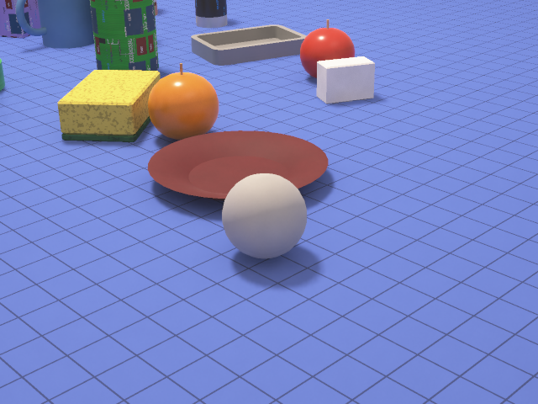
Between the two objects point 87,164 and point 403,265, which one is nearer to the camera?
point 403,265

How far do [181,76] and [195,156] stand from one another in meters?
0.09

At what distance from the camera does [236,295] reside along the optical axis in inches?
20.01

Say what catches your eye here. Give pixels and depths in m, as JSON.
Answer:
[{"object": "sponge", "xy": [108, 106], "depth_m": 0.743}, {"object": "ball", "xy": [264, 215], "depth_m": 0.516}]

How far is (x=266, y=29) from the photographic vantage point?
109.3 cm

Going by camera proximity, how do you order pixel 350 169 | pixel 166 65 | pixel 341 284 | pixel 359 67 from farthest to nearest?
pixel 166 65 → pixel 359 67 → pixel 350 169 → pixel 341 284

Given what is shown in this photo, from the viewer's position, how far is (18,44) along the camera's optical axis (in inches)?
43.55

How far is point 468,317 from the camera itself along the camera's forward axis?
48.1cm

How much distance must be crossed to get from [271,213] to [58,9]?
65.9cm

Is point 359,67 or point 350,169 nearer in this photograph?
point 350,169

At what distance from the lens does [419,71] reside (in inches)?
37.65

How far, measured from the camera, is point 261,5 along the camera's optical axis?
1.32m

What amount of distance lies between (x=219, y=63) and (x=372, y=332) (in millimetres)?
588

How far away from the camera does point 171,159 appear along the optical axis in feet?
2.24

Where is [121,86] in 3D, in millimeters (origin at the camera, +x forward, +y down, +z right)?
(788, -112, -142)

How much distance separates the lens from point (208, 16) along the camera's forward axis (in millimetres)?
1169

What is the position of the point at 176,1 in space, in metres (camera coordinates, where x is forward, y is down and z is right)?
(1.358, -0.333, -0.153)

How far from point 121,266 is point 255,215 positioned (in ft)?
0.33
